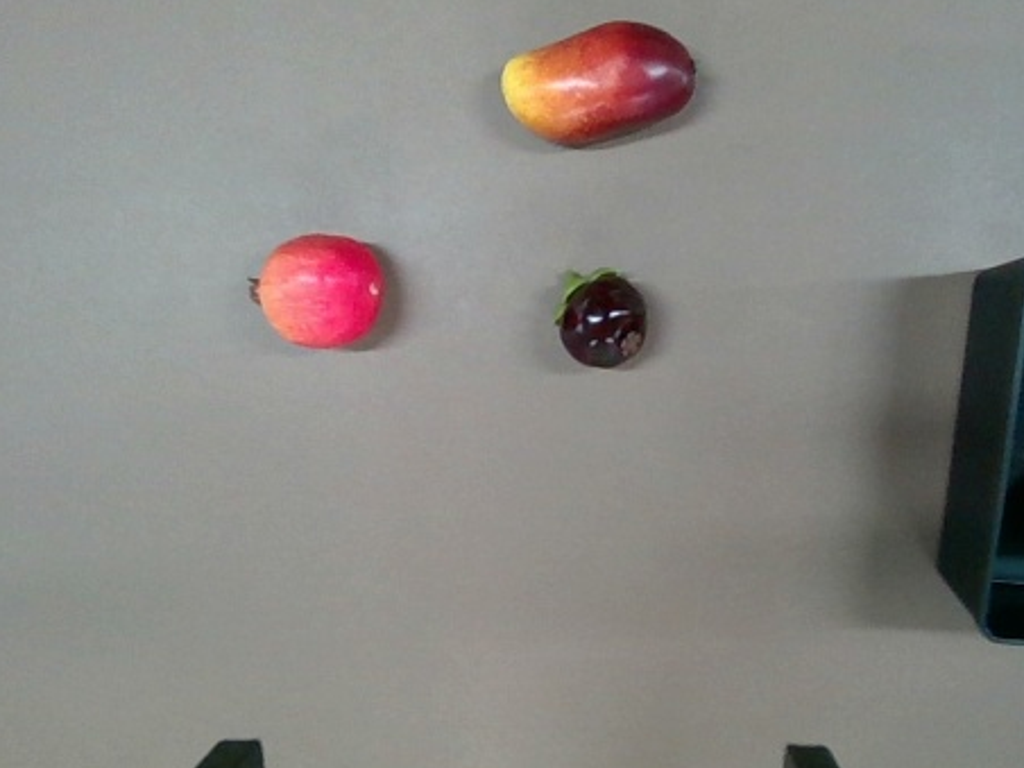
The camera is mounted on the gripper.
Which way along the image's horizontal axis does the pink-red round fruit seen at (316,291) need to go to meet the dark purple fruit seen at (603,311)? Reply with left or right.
Right.
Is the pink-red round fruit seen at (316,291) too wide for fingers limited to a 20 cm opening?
No.
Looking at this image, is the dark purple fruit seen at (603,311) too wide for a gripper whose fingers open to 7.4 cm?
No.
